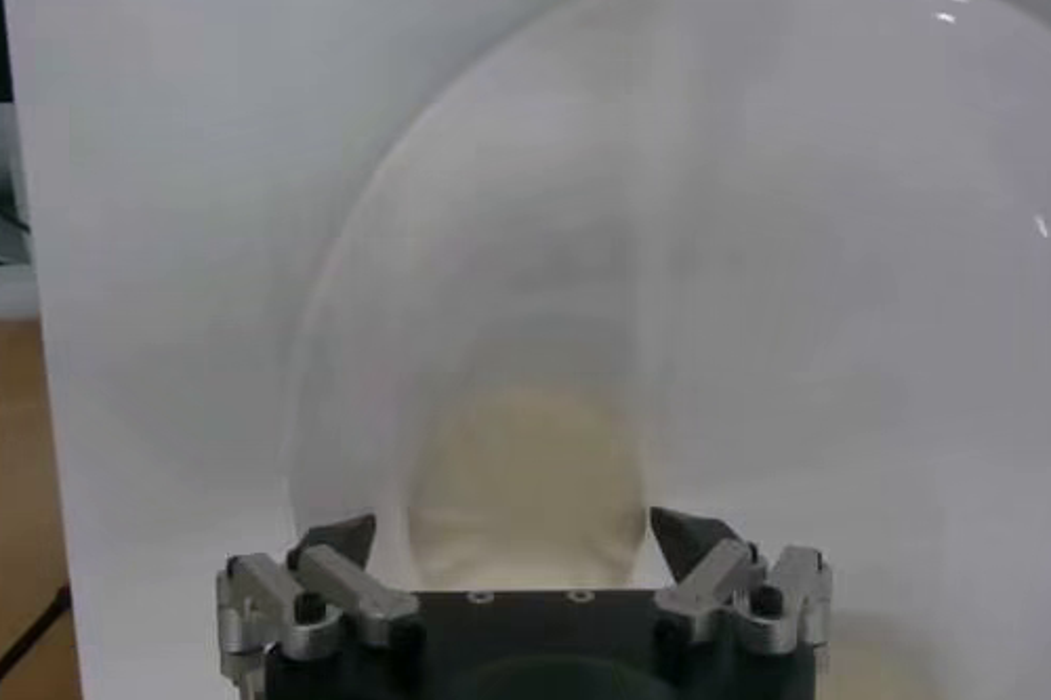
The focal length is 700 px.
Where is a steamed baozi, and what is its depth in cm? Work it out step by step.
Position in the image: (524, 488)
Opposite edges: (418, 488), (641, 484)
Size in pixels = sqrt((641 - 418)^2 + (488 - 484)^2) = 223 px
Actual size: about 7.5 cm
Distance from the camera = focal length * actual size / size in pixels = 700 * 7.5 / 223 = 23.5 cm
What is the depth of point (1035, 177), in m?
0.218
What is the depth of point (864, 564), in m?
0.240
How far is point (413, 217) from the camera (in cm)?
21.4
